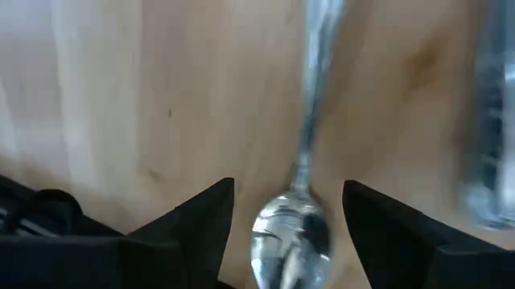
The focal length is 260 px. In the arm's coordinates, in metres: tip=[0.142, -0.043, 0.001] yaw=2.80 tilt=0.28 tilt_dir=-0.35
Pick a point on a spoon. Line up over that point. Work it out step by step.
Spoon: at (291, 235)
Going straight down, the gripper lands at: (292, 172)
Offset right in the image ≈ 0.001 m
Offset up in the image ≈ -0.034 m
Image right, in the arm's axes = (cos(yaw), sin(yaw)) = (cos(2.80), sin(2.80)) = (-0.942, 0.335)
Image up, in the arm's axes = (-sin(yaw), cos(yaw)) = (-0.335, -0.942)
Move = offset right × image right + offset up × image up = 0.001 × (-0.942, 0.335) + (-0.034) × (-0.335, -0.942) = (0.010, 0.032) m
Goal = tip + move = (0.142, -0.043) + (0.010, 0.032) = (0.152, -0.011) m
Distance to move = √(0.010² + 0.032²) = 0.034 m
Lined up before the move (within 0.02 m)? 0.034 ≥ 0.02, so no
